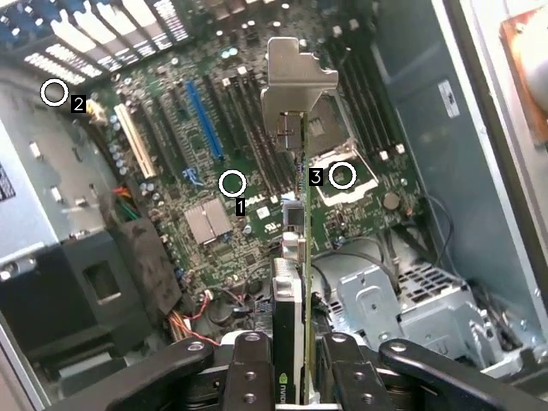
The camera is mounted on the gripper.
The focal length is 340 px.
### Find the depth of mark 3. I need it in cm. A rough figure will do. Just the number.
40

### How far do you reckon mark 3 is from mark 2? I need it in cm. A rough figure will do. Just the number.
32

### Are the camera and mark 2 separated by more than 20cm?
yes

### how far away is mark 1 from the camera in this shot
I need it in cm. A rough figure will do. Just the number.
40

